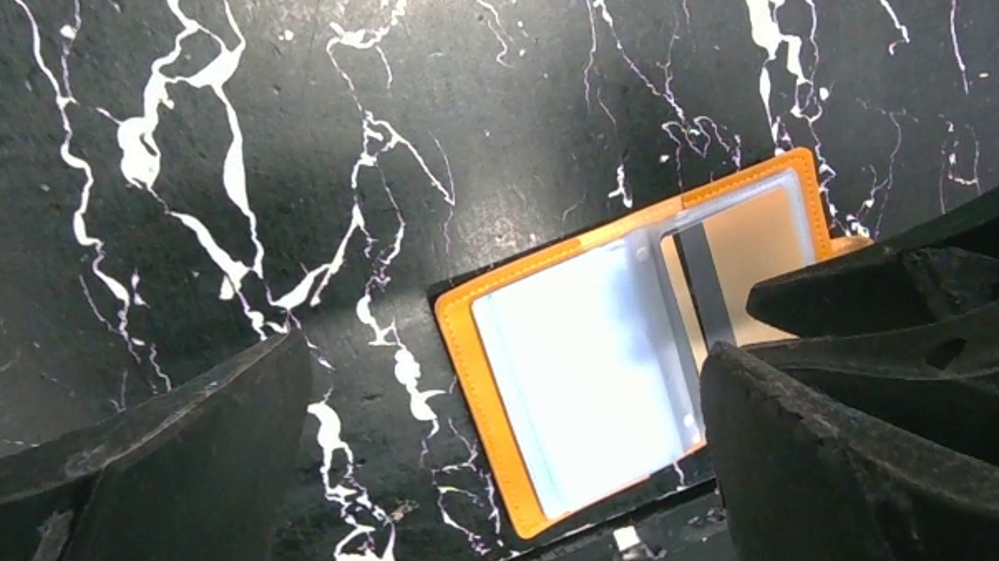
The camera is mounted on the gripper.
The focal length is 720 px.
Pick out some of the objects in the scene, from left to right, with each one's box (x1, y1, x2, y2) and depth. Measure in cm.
- orange and white case: [435, 149, 833, 539], 26.5 cm
- white plastic object: [471, 169, 816, 520], 26.8 cm

